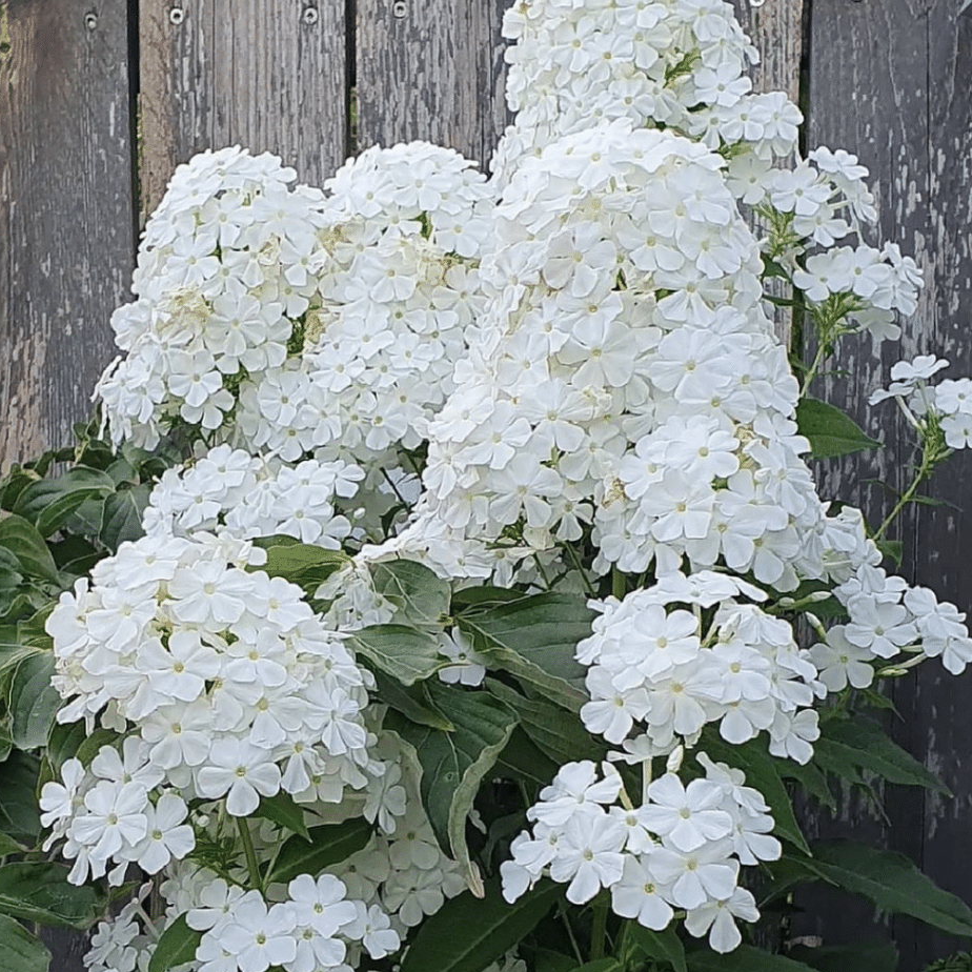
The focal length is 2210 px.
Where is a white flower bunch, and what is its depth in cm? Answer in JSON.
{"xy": [197, 701], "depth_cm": 89.0}
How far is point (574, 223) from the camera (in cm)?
96.5
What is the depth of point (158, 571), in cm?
90.2
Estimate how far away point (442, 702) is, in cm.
95.7
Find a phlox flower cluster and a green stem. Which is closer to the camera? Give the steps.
Phlox flower cluster: at (623, 378), depth ≈ 95.7 cm
Green stem: at (910, 492), depth ≈ 118.2 cm
Compare the depths: 95.7 < 118.2
Answer: phlox flower cluster
